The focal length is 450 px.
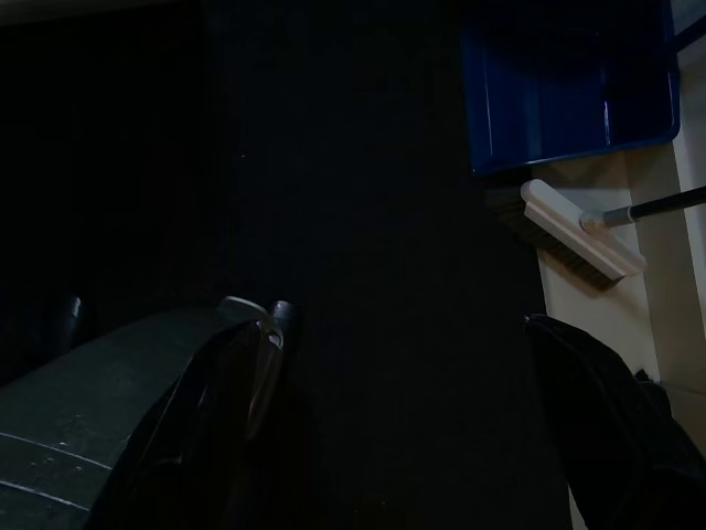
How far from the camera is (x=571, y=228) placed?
0.55m

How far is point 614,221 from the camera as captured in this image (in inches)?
20.63

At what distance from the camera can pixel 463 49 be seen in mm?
604

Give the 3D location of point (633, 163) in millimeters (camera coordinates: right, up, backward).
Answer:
(390, 141, -616)

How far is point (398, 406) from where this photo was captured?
598 millimetres

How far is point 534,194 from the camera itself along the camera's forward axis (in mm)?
544

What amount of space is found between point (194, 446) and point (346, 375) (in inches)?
21.03

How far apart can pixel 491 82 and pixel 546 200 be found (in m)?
0.19

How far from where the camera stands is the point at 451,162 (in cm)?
60.3

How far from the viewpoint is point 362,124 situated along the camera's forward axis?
1.941 feet

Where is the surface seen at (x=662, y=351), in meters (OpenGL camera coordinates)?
(0.429, -0.118, -0.618)

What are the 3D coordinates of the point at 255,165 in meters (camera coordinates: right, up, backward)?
(-0.124, 0.129, -0.580)

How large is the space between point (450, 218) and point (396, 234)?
3.04 inches

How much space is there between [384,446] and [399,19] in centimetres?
56.9

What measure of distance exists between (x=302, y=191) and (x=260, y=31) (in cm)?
21.6

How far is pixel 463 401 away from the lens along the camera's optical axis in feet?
1.98

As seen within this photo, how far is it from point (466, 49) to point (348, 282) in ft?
1.16

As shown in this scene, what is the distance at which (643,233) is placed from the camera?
0.62 metres

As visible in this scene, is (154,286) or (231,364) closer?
(231,364)

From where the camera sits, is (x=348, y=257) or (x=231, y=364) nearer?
(x=231, y=364)
